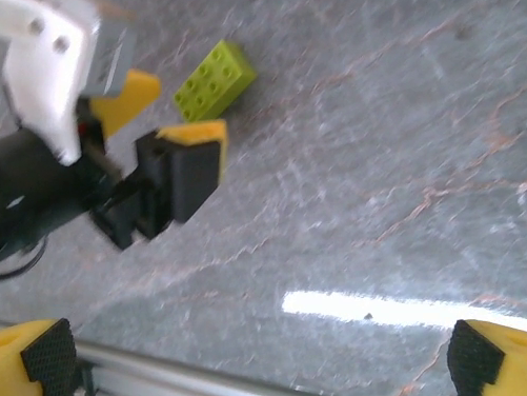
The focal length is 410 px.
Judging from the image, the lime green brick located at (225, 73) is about 7 cm long.
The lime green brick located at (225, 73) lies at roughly 29 cm from the camera.
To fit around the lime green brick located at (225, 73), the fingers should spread 4 cm.
